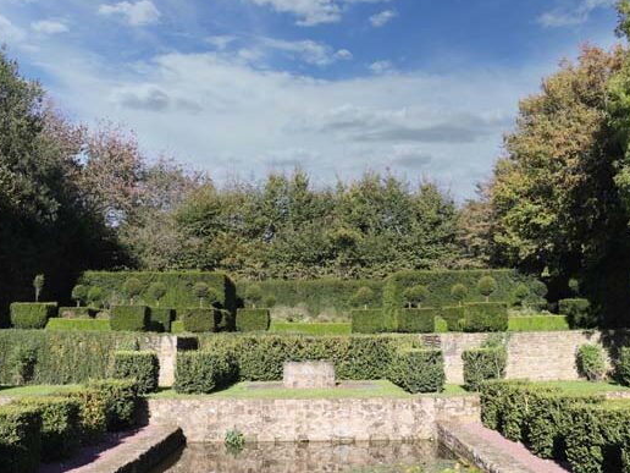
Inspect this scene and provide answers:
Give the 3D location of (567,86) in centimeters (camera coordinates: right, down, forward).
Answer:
(1025, -611, 2734)

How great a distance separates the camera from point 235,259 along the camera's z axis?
33.4 m

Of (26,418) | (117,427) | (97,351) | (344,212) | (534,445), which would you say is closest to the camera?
(26,418)

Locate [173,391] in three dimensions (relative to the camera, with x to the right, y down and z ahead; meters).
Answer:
(-3.35, 3.69, 16.36)

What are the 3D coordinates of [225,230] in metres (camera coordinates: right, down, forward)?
(-4.61, -0.32, 35.20)

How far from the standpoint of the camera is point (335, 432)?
1422 cm

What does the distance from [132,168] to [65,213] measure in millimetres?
11132

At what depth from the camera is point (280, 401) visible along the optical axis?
14280mm

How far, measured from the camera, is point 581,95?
26269 millimetres

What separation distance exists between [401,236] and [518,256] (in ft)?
22.2

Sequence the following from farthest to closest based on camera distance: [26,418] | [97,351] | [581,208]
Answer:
[581,208], [97,351], [26,418]

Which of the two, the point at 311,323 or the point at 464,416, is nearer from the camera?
the point at 464,416

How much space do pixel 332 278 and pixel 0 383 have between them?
15812 mm

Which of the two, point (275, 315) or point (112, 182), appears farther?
point (112, 182)

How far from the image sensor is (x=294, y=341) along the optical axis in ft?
61.7

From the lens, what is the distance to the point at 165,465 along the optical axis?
40.4ft

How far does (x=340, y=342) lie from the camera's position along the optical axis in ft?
62.1

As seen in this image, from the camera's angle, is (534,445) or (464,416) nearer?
(534,445)

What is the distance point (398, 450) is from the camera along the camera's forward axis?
43.6ft

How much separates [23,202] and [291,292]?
35.2ft

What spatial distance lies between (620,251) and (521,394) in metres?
11.8

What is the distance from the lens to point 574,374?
788 inches

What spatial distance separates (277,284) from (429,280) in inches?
246
